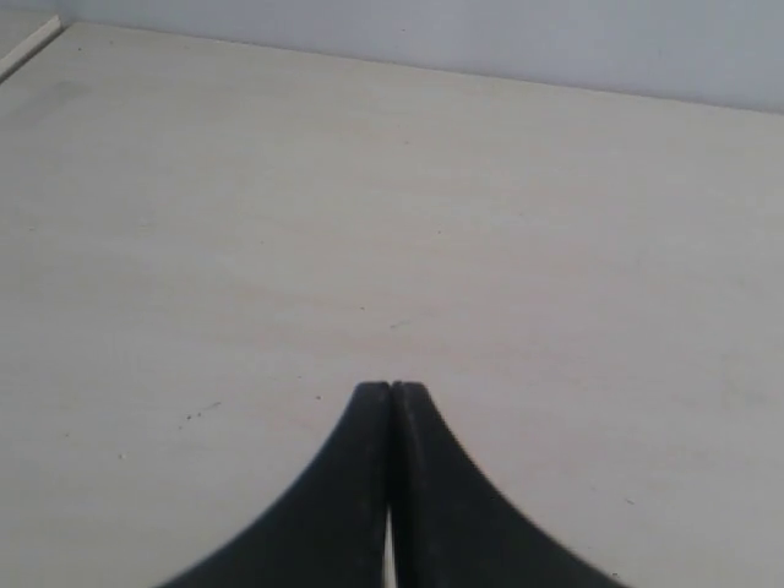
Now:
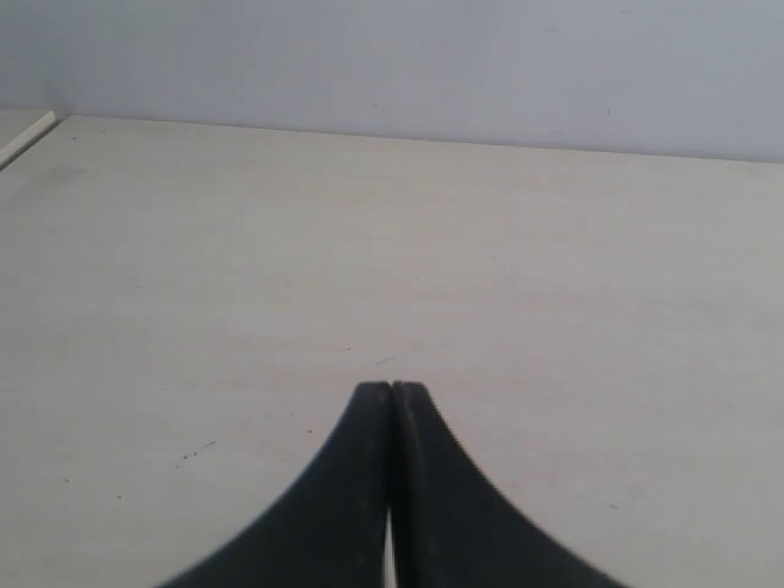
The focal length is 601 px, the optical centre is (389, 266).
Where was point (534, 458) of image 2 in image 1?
[549, 443]
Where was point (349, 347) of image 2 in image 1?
[362, 307]
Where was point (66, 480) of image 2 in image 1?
[64, 436]
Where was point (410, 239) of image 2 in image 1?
[434, 187]
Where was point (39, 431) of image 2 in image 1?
[38, 381]
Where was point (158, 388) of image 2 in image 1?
[161, 341]
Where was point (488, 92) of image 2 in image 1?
[529, 22]
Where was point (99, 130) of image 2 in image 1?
[106, 40]
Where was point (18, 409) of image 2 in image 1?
[16, 355]
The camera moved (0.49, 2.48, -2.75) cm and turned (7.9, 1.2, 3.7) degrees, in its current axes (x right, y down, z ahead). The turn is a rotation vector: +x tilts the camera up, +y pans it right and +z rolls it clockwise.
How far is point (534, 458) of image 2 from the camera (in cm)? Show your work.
Match in image 1: (549, 443)
Lens distortion: small
Without the rotation = (549, 443) rotated by (-7.9, -1.2, -3.7) degrees = (558, 525)
Parallax in y = 525 - 458 = 67 px
Pixels from centre = 525 - 266 = 259 px
Depth = (focal length * move down - pixels from centre * move ahead) / parallax = (601 * 2.48 - 259 * (-2.75)) / 67 = (1490.48 - (-712.25)) / 67 = 2202.73 / 67 = 32.9 cm
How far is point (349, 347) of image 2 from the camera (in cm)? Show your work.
Match in image 1: (362, 307)
Lens distortion: small
Without the rotation = (362, 307) rotated by (-7.9, -1.2, -3.7) degrees = (354, 394)
Parallax in y = 394 - 347 = 47 px
Pixels from centre = 394 - 266 = 128 px
Depth = (focal length * move down - pixels from centre * move ahead) / parallax = (601 * 2.48 - 128 * (-2.75)) / 47 = (1490.48 - (-352)) / 47 = 1842.48 / 47 = 39.2 cm
